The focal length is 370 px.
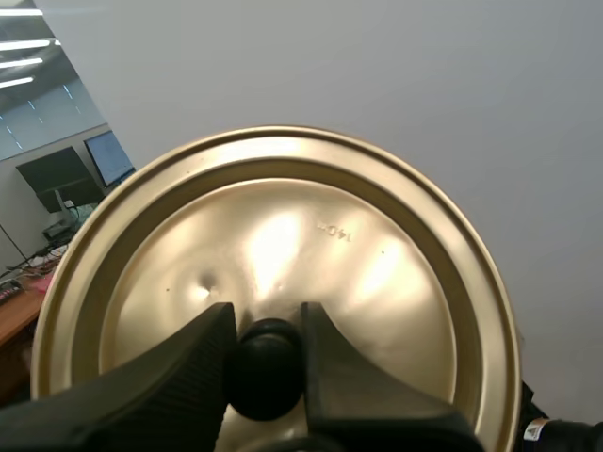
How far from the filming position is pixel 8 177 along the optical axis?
2.519 meters

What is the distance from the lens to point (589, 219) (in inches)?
14.63

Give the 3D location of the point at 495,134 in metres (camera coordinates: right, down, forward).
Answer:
(0.184, -0.090, 0.358)

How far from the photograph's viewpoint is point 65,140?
290.2 centimetres

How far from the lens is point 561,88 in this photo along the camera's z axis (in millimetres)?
323

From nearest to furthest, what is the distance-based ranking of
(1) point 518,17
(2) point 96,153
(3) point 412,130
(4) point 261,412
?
(4) point 261,412, (1) point 518,17, (3) point 412,130, (2) point 96,153

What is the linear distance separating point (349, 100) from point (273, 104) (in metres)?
0.085

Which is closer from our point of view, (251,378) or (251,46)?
(251,378)

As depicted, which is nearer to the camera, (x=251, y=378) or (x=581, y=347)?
(x=251, y=378)

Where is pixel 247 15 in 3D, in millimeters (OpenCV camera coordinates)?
(-62, -212, 367)

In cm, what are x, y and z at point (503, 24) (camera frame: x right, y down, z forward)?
(16.9, -17.3, 31.3)

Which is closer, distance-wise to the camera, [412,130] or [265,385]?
[265,385]

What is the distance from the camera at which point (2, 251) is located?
2.445m

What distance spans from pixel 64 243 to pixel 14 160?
674 millimetres

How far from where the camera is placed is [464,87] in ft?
1.130

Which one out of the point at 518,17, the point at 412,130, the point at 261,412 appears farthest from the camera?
the point at 412,130

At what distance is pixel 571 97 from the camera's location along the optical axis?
1.064ft

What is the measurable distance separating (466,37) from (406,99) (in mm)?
73

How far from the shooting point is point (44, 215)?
8.877 ft

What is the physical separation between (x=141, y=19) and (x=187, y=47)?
0.059 metres

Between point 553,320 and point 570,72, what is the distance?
0.287 m

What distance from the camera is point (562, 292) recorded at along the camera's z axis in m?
0.419

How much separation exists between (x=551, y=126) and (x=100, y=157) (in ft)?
10.456
